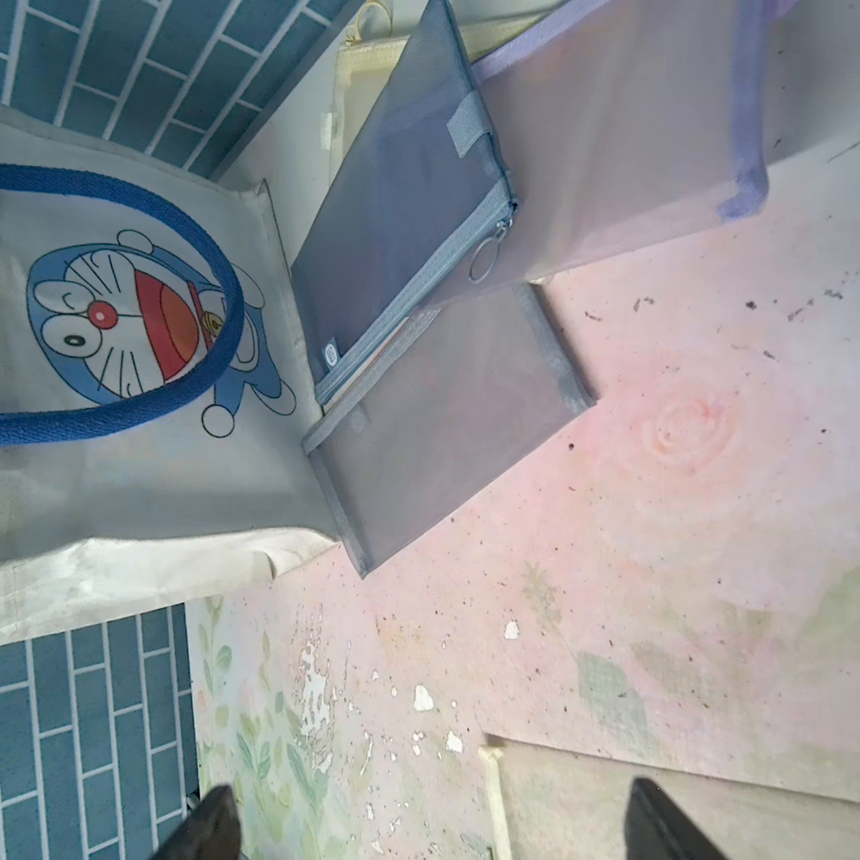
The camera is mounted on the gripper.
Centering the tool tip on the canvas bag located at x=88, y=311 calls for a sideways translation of 21.3 cm left.
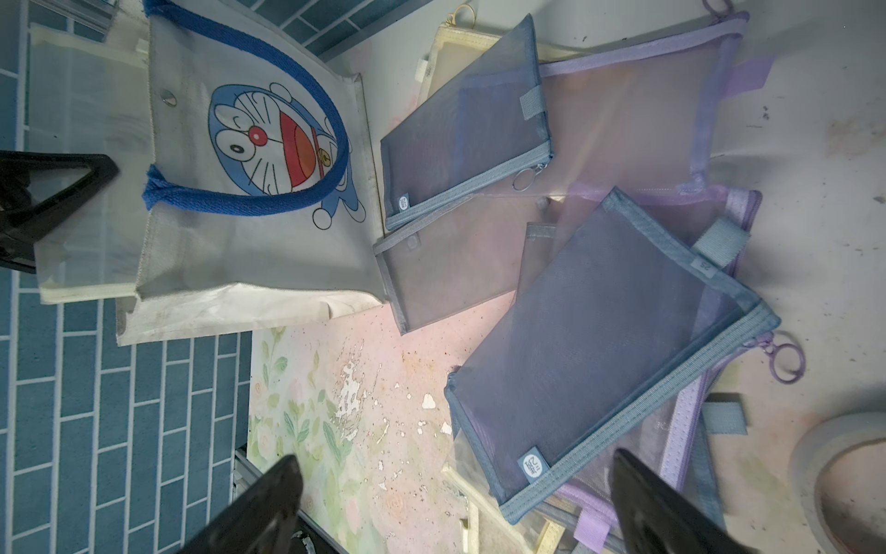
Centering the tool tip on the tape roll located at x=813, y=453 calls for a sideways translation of 21.6 cm right.
